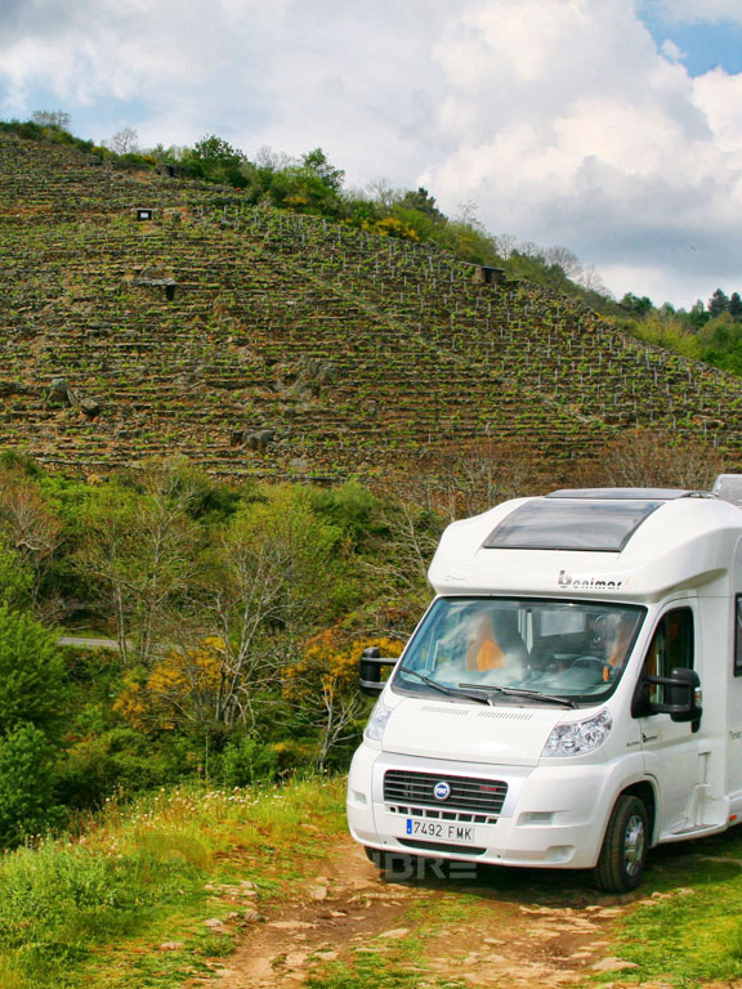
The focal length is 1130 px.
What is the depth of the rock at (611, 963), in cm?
631.4
